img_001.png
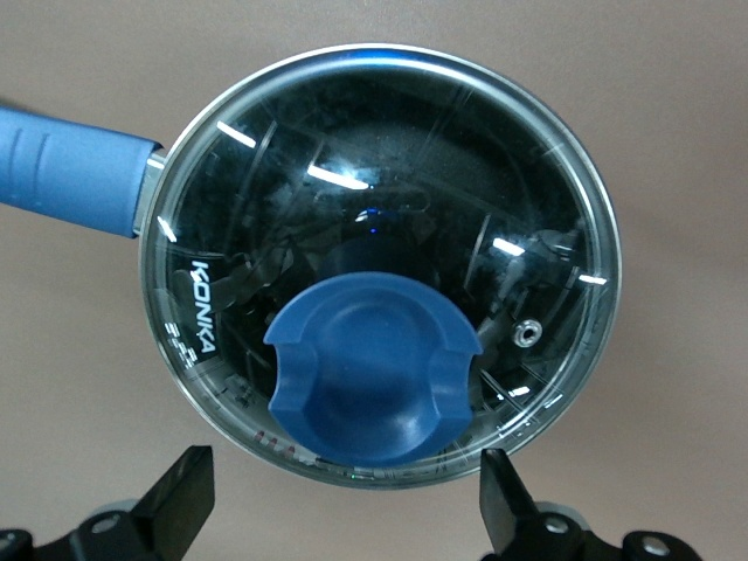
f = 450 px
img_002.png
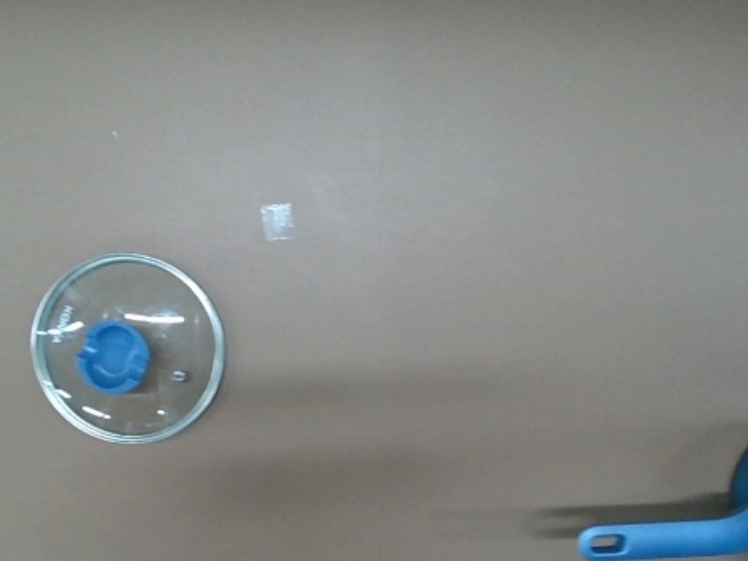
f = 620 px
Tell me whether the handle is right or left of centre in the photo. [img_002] Right
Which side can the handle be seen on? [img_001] Left
